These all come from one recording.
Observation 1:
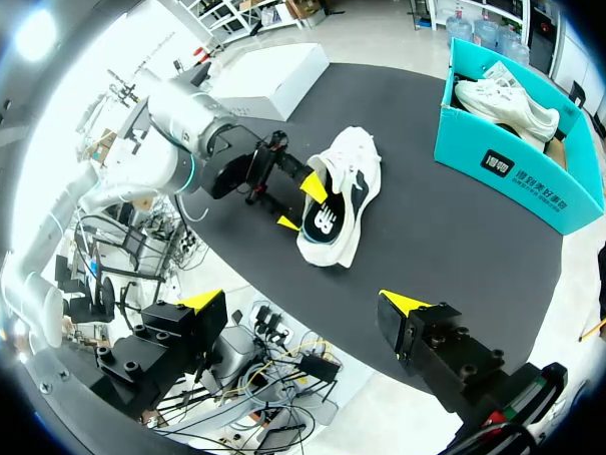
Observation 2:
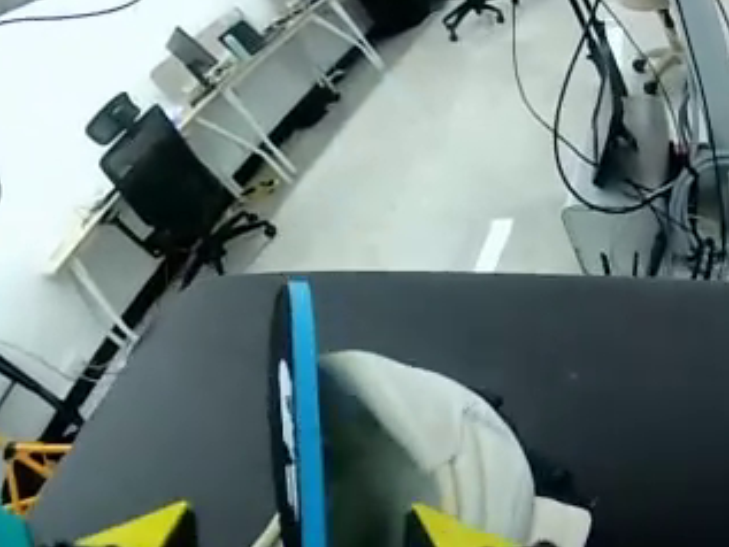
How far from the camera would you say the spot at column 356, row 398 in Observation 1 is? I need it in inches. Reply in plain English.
About 32.2 inches.
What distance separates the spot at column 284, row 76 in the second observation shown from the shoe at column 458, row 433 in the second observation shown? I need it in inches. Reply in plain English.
161.8 inches or so.
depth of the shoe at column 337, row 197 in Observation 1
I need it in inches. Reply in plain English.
Looks like 13.4 inches.
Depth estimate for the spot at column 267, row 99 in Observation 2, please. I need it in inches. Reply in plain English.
145.5 inches.
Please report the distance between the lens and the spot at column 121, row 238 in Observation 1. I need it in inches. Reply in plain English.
Estimated at 60.5 inches.
